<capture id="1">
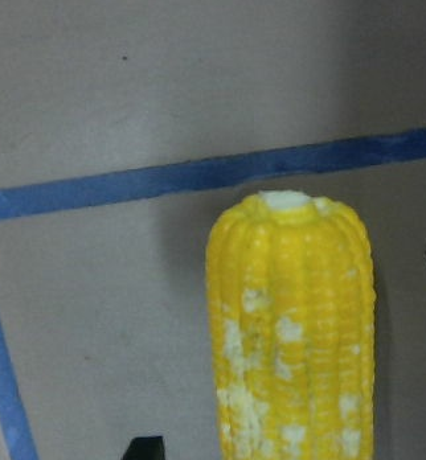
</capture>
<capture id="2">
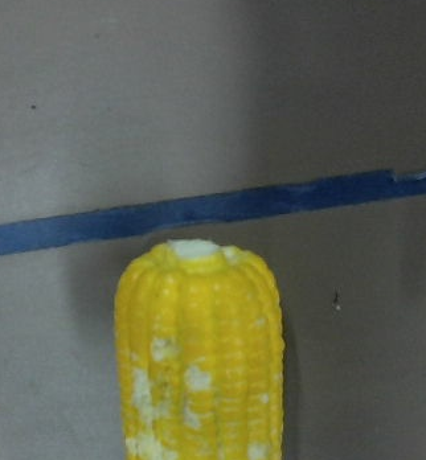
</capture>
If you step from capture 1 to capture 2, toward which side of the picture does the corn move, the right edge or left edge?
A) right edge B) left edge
B) left edge
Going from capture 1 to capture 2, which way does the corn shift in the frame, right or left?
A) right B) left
B) left
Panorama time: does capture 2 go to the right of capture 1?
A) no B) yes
B) yes
